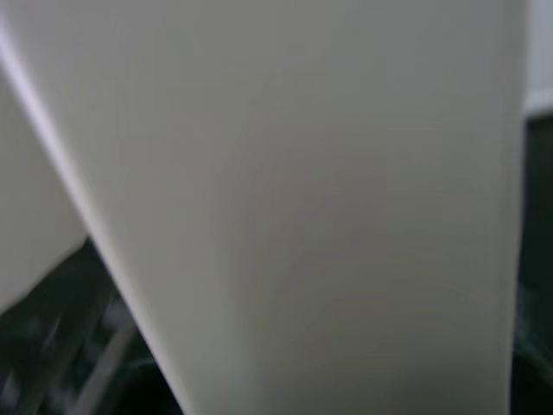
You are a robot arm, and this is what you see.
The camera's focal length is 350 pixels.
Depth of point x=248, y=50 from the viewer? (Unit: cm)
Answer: 3.5 centimeters
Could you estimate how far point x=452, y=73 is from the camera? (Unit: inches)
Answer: 1.6 inches
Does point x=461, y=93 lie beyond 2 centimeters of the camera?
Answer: Yep
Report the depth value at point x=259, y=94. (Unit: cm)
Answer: 3.9 centimeters
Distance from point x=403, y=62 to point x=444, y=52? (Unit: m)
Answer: 0.005 meters
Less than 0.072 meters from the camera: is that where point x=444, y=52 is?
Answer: Yep
